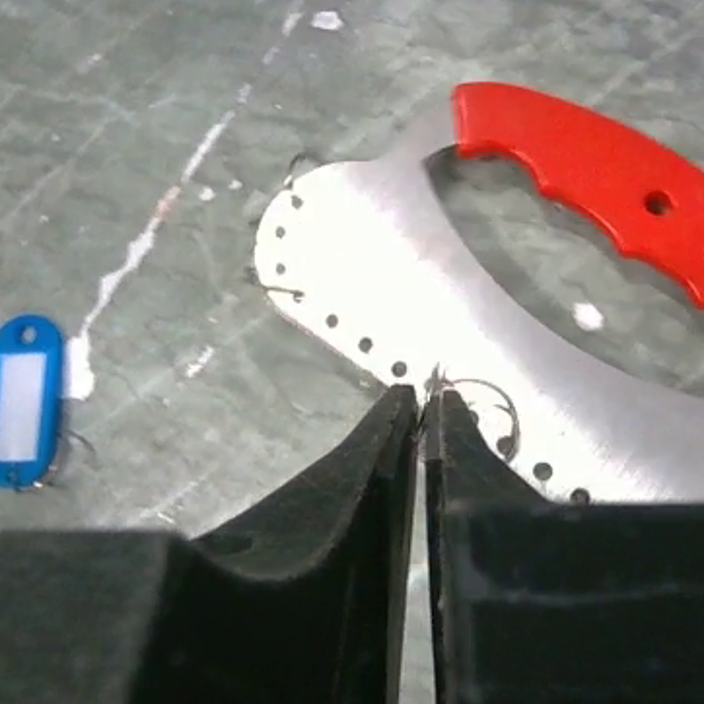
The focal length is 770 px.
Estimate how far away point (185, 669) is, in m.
0.032
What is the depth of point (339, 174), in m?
0.208
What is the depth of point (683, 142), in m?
0.196
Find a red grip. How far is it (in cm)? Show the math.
Location: (668, 216)
Edge pixels: (635, 258), (696, 168)
Span in pixels = sqrt((696 - 635)^2 + (258 - 168)^2) = 109 px
Real span ≈ 2.7 cm
Distance from the camera = focal length * real span / span in pixels = 770 * 2.7 / 109 = 19.1 cm
